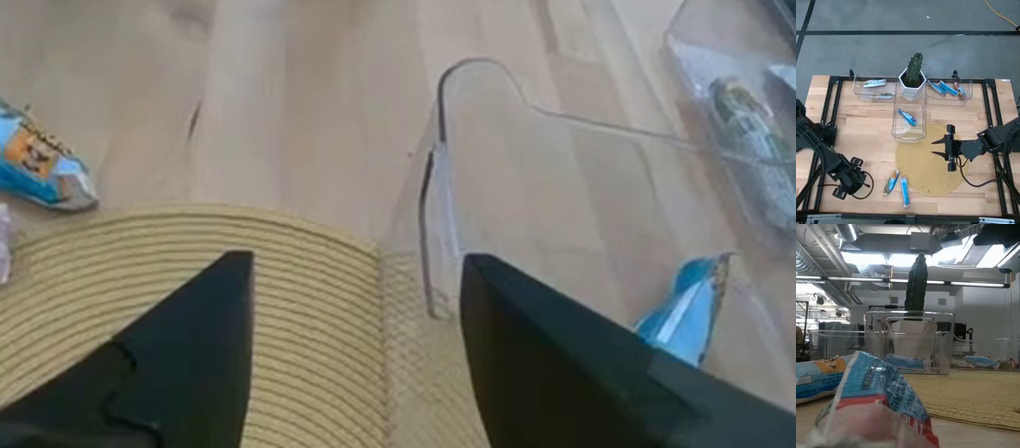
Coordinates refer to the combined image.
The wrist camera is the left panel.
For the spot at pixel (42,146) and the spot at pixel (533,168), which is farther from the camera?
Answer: the spot at pixel (533,168)
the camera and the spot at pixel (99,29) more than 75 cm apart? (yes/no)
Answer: no
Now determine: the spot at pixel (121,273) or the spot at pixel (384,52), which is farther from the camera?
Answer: the spot at pixel (384,52)
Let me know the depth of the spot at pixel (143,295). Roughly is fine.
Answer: about 31 cm
